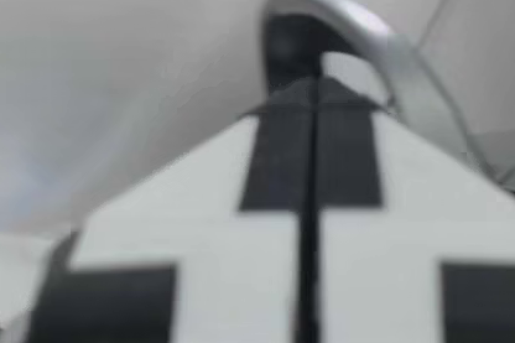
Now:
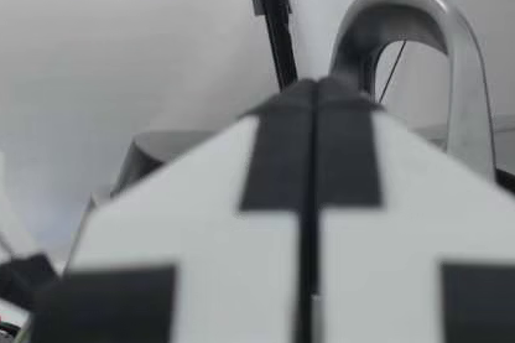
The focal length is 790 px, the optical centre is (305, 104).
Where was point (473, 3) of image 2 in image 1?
out of view
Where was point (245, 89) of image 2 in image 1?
[243, 59]
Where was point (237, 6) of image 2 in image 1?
out of view
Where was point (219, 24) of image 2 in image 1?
out of view
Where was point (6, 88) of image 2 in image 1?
out of view
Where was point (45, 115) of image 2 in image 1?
[20, 76]
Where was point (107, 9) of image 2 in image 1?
out of view
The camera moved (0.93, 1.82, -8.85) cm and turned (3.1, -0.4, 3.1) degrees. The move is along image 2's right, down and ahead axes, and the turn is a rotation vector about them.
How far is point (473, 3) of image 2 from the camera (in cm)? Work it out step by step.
Match in image 1: out of view, so can't triangulate
Estimated depth ~ 54.9 cm
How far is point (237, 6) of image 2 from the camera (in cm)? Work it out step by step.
Match in image 1: out of view, so can't triangulate
Estimated depth ~ 90.9 cm
